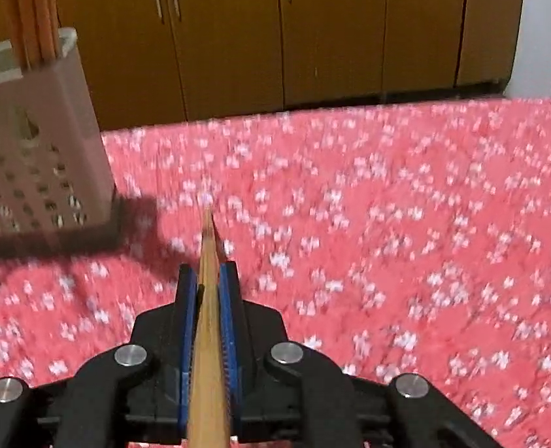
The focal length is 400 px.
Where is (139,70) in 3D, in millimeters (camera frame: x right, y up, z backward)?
(-465, 529, -1272)

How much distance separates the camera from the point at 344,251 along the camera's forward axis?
26.9 cm

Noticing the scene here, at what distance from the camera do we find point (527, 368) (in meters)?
0.196

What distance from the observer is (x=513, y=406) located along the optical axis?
181 mm

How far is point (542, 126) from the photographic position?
38.7 centimetres

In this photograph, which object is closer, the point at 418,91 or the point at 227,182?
the point at 227,182

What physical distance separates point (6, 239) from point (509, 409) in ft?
1.132

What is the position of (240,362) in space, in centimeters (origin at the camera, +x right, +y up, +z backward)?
(-0.6, -2.7, -7.5)

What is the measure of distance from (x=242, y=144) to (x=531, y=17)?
1758mm

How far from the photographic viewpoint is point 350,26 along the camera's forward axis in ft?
4.368

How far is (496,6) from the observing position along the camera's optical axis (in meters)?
1.363

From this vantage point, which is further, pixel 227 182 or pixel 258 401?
pixel 227 182

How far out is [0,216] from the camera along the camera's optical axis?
232 mm

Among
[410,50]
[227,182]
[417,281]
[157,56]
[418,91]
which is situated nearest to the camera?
[417,281]

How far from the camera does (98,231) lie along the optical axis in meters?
0.260

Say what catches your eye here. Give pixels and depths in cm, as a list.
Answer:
- holder (14, 169): 20.7 cm

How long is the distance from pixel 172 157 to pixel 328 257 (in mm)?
170

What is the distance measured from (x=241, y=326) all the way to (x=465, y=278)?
0.211m
